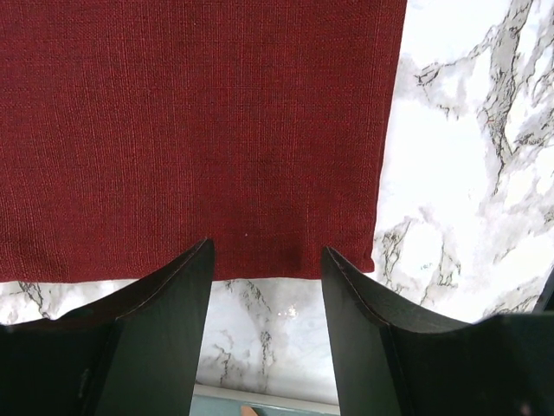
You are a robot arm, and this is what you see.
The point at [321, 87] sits 16.3 cm from the camera.
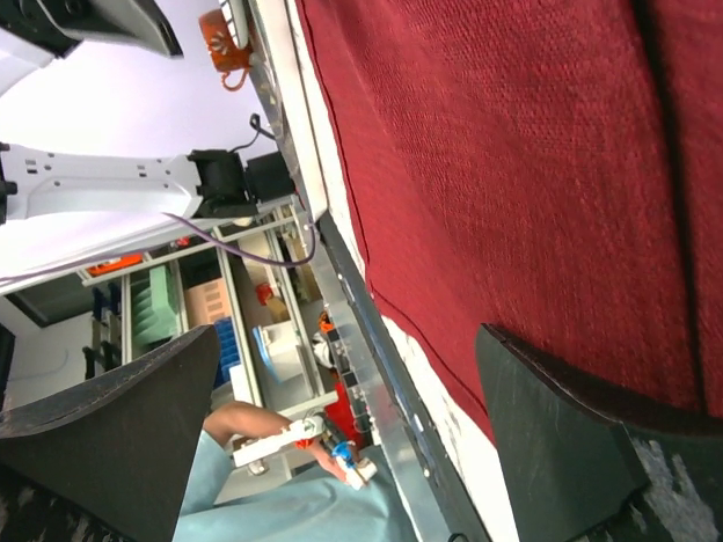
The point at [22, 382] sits 274.0 cm from the camera.
